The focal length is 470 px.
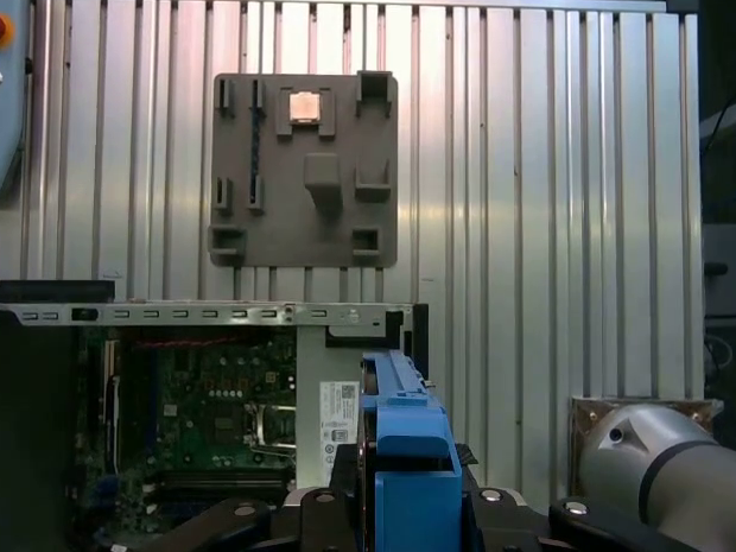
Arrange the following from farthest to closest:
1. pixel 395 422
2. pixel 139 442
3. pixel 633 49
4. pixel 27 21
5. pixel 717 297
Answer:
1. pixel 717 297
2. pixel 633 49
3. pixel 27 21
4. pixel 139 442
5. pixel 395 422

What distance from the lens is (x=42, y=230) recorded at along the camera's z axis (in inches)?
20.84

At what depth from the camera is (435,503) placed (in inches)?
4.43

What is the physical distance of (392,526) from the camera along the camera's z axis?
11.2cm

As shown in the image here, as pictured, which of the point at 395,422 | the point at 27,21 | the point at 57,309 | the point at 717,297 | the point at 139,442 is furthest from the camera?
the point at 717,297

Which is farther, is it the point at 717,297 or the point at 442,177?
the point at 717,297

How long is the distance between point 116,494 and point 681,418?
1.983 ft

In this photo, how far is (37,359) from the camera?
425 mm

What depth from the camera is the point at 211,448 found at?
502mm

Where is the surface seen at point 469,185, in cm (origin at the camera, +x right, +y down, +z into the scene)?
(11.7, -10.4, 54.3)

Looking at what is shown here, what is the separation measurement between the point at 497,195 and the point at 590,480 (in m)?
0.33

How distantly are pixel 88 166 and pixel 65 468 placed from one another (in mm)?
328

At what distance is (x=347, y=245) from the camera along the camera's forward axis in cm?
52.8

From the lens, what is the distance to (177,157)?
0.54 meters

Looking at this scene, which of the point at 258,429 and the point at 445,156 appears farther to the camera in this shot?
the point at 445,156

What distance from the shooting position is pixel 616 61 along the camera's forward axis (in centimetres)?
55.7

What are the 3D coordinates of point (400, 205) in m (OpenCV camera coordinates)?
(0.037, -0.080, 0.539)

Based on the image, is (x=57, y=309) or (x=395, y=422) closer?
(x=395, y=422)

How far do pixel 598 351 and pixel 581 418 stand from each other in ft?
0.26

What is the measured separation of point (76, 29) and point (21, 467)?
47.4cm

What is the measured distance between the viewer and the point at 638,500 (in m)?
0.43

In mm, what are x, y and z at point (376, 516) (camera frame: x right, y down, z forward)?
(2, 58, 111)

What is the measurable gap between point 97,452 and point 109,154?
0.33m
